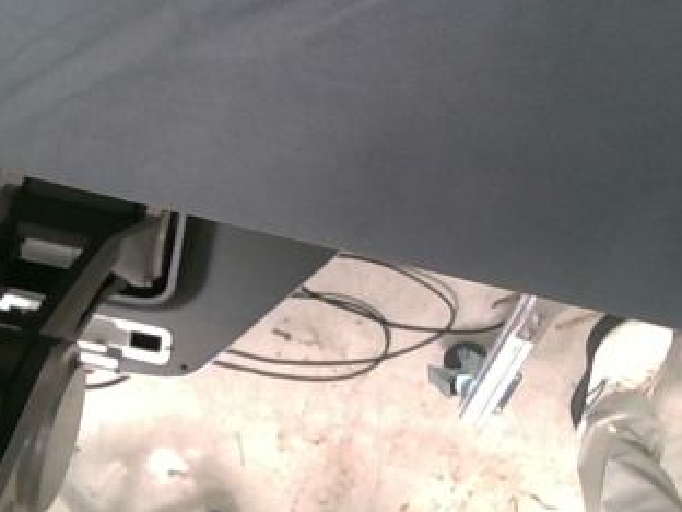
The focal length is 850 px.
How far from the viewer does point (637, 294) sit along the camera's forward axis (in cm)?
24.0

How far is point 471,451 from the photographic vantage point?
152.2 centimetres

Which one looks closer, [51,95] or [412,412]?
[51,95]

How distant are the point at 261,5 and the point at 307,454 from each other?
1409 mm

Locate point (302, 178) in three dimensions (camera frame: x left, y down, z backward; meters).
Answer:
(0.010, -0.021, -0.226)

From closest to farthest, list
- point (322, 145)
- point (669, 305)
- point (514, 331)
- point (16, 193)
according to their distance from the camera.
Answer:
point (322, 145) < point (669, 305) < point (16, 193) < point (514, 331)

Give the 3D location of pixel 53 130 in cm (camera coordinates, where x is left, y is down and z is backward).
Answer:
(7.7, -3.4, -22.2)

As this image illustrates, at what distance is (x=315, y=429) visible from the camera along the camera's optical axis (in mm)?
1512

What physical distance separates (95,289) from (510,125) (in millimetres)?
589

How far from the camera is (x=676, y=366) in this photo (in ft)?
4.815

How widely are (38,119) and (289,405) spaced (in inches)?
51.04

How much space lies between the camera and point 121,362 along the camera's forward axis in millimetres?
1031

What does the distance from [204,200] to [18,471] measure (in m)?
0.361

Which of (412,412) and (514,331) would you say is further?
(412,412)

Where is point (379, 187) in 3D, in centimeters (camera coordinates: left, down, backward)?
(-1.0, -1.9, -22.6)

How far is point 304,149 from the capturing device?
0.726 feet

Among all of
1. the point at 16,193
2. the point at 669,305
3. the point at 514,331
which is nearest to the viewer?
the point at 669,305

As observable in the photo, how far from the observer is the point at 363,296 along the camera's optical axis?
1344mm

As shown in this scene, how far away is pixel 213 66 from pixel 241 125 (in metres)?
0.017

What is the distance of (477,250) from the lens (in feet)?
0.773

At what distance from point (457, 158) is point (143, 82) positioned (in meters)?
0.084

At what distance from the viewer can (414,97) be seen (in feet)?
0.695

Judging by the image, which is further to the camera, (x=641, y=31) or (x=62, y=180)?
(x=62, y=180)
